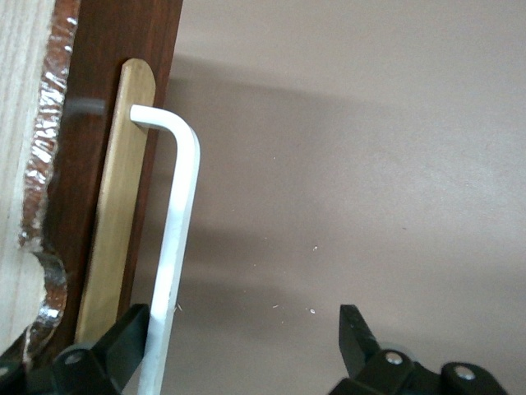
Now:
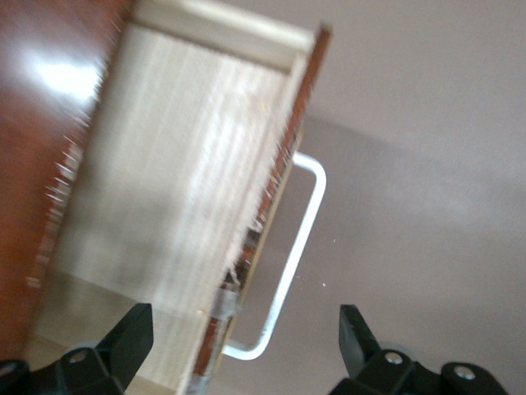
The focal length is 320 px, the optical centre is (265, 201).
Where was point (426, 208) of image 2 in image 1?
[432, 182]
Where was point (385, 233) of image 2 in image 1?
[383, 226]
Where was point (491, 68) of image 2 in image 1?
out of view
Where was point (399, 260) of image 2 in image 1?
[410, 260]
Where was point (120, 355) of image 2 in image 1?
on the gripper
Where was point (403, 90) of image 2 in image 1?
[370, 30]
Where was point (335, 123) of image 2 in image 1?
[288, 89]
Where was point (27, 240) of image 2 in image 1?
out of view
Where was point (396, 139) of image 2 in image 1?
[374, 96]
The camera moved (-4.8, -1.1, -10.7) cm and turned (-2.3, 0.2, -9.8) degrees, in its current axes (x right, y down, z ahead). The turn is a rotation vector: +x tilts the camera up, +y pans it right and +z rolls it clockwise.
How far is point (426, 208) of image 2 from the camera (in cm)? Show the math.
Same point in image 1: (432, 182)
Lens distortion: small
Without the rotation = (432, 182) rotated by (2.3, -0.2, 9.8) degrees = (433, 198)
Parallax in y = 198 - 208 = -10 px
Pixels from centre = 198 - 201 = -3 px
Depth = (focal length · move down - pixels from centre · move ahead) / parallax = (320 · (-1.1) - (-3) · (-10.7)) / (-10) = (-352 - 32.1) / (-10) = -384.1 / (-10) = 38.4 cm
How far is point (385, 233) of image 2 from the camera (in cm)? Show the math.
Same point in image 1: (383, 226)
Lens distortion: small
Without the rotation = (383, 226) rotated by (2.3, -0.2, 9.8) degrees = (376, 233)
Parallax in x = 376 - 385 = -9 px, too small to triangulate
Depth ≈ 37.9 cm
